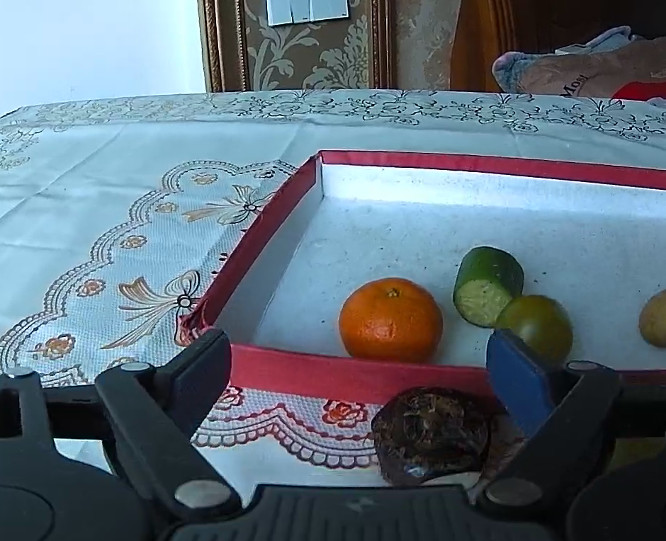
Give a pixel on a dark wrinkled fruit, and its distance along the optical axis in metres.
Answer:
[428,435], 0.172 metres

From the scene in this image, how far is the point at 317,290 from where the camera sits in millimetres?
281

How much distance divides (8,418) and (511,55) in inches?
47.84

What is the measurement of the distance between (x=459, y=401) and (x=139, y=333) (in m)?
0.158

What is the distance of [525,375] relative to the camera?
0.376 ft

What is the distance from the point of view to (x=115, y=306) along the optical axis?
27.6 cm

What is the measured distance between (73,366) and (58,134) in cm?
41.9

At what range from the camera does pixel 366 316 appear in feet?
0.704

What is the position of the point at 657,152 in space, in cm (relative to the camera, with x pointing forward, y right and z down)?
(43.2, 31.0, -10.6)

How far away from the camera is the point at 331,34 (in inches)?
38.03

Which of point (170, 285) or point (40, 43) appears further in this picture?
point (40, 43)

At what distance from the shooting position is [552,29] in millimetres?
1214

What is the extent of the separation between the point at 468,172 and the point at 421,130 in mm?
155

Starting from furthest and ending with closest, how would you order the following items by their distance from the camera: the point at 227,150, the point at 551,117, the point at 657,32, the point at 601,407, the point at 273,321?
the point at 657,32
the point at 551,117
the point at 227,150
the point at 273,321
the point at 601,407

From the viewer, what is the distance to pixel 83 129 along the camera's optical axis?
0.549 meters

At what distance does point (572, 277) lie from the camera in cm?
27.4

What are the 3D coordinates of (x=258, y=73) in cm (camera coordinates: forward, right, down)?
(91.9, -13.9, -35.6)
